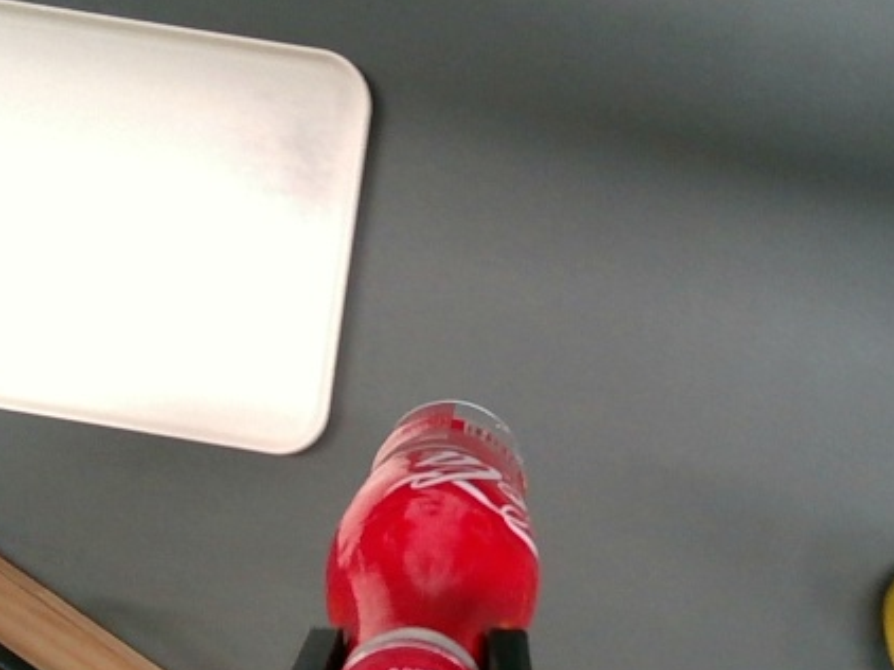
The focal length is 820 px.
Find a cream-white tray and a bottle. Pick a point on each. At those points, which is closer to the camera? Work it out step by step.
Cream-white tray: at (60, 213), depth ≈ 54.7 cm
Bottle: at (433, 562), depth ≈ 16.7 cm
Depths: 16.7 < 54.7
Closer to the camera: bottle
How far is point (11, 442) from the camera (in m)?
0.57
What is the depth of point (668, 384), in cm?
55.9
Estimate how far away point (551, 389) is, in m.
0.56
